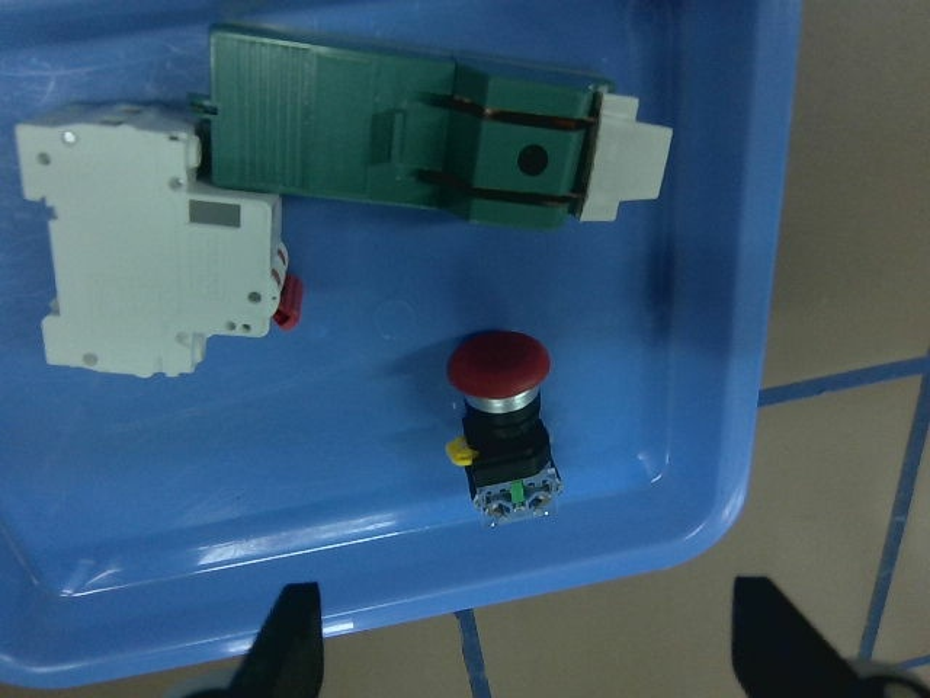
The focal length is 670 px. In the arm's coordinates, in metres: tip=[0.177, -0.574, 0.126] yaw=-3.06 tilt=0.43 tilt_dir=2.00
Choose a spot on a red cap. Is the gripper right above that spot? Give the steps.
Red cap: at (499, 364)
Spot straight below the gripper: (461, 384)
Gap right in the image: about 0.014 m
Gap up in the image: about 0.007 m
Image right, in the arm's axes = (cos(yaw), sin(yaw)) = (cos(-3.06), sin(-3.06)) = (-0.997, -0.082)
Image up, in the arm's axes = (-sin(yaw), cos(yaw)) = (0.082, -0.997)
Move = gap right * image right + gap up * image up = 0.014 * (-0.997, -0.082) + 0.007 * (0.082, -0.997) = (-0.013, -0.008) m
New position = tip + move = (0.177, -0.574) + (-0.013, -0.008) = (0.164, -0.582) m
Length of the move = sqrt((-0.013)^2 + (-0.008)^2) = 0.015 m
Lined up (within 0.02 m)? 0.015 < 0.02, so yes
